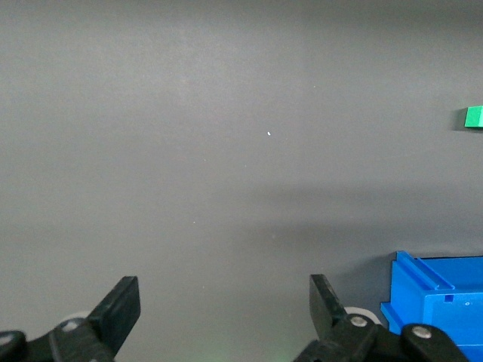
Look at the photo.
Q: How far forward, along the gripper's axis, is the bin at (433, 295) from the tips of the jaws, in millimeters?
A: 257 mm.
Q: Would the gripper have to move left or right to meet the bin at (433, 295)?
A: Right.
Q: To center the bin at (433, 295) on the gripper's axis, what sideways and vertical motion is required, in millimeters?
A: Right by 292 mm / down by 126 mm.
